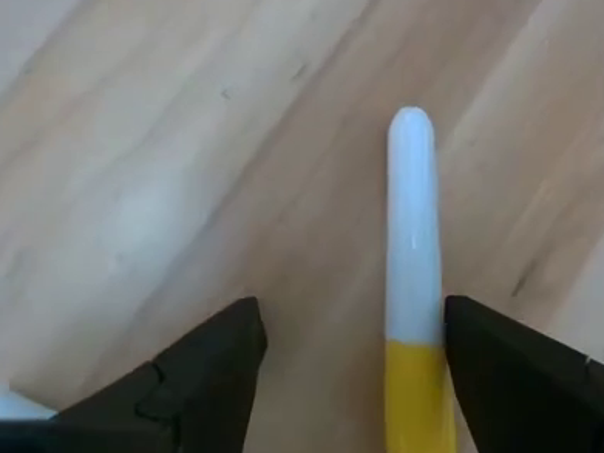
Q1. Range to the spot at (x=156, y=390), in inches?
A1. 2.6in

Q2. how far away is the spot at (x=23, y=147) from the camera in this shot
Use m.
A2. 0.109m

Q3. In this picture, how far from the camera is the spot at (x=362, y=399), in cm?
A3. 10.5cm

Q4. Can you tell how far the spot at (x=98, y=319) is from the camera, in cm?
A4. 10.6cm

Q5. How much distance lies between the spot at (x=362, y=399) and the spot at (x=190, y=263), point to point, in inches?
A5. 1.8in

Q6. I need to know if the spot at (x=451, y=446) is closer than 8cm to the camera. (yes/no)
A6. no

